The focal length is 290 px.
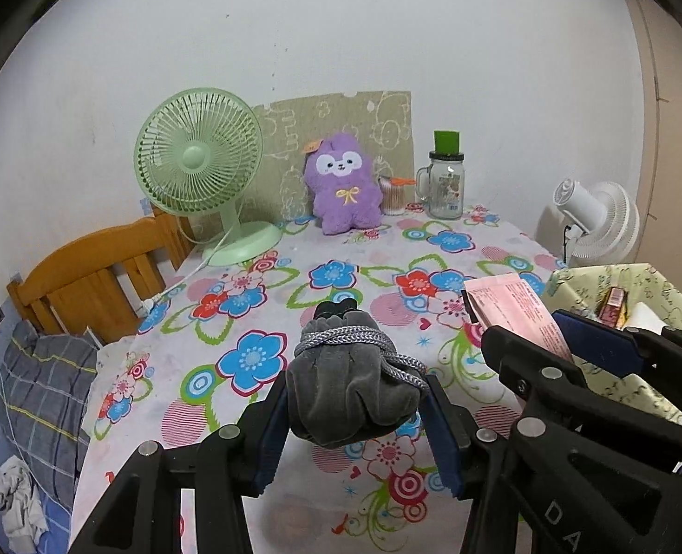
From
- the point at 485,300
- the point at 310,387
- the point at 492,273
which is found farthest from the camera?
the point at 492,273

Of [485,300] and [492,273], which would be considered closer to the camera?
[485,300]

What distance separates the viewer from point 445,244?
472 mm

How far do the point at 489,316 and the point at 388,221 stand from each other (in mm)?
491

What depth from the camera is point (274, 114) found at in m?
0.551

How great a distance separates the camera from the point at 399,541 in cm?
12.6

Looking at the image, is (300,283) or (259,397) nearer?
(259,397)

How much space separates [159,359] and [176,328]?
0.199 feet

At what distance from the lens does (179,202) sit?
15.97 inches

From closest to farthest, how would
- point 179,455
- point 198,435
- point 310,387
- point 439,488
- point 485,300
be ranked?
point 179,455, point 310,387, point 485,300, point 439,488, point 198,435

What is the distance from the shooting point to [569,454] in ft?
0.112

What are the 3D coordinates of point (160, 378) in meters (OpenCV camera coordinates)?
(-0.220, 0.116, 0.280)

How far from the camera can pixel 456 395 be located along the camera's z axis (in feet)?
0.736

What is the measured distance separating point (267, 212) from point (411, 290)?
0.438 m

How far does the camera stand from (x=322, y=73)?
51.6 centimetres

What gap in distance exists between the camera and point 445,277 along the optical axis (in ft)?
1.263

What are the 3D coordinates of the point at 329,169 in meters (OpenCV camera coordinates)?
(-0.024, -0.214, 0.540)

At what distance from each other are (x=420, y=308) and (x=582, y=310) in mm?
199

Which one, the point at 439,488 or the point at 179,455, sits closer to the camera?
the point at 179,455

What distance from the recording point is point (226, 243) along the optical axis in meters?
0.542

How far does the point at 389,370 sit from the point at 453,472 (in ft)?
0.152

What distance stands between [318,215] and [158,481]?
1.763ft

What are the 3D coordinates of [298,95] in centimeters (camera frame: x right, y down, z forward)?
(-9.7, -40.3, 53.6)
